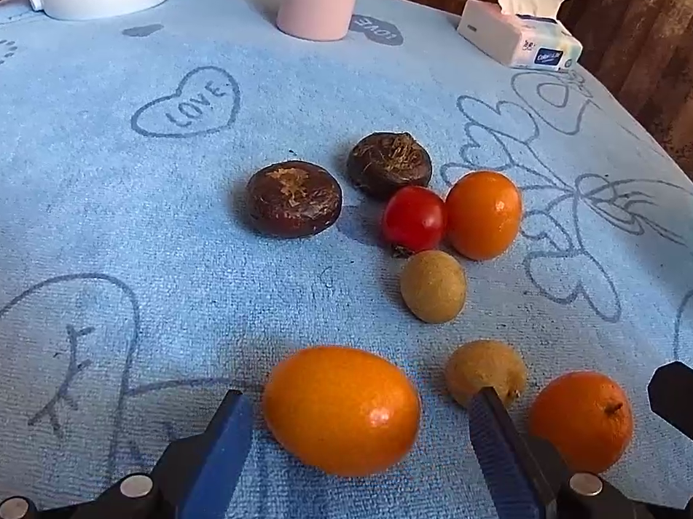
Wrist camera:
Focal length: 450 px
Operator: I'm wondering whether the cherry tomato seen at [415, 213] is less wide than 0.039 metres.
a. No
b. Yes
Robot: b
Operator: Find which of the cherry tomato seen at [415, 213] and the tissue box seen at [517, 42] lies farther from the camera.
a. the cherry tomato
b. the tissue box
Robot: b
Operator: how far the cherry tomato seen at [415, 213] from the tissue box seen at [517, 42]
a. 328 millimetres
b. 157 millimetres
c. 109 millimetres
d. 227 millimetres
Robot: a
